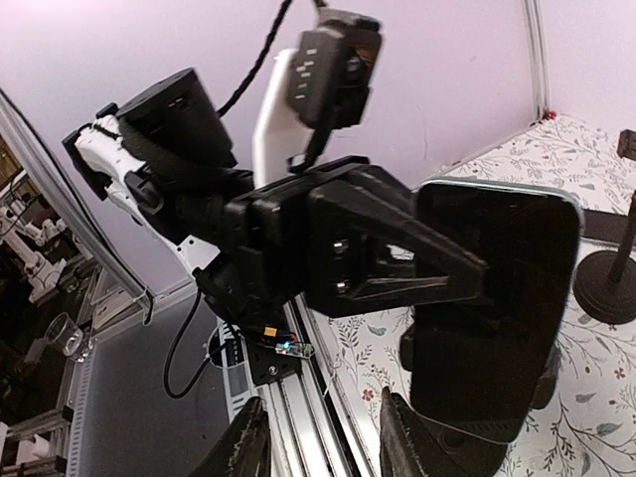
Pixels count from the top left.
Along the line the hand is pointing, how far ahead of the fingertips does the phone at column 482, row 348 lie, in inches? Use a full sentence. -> The forward distance from the fingertips along the approach axis to the phone at column 482, row 348 is 1.6 inches.
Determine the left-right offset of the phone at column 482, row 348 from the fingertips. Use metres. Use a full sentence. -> Seen from the wrist camera, the phone at column 482, row 348 is offset from the fingertips by 0.075 metres to the right.
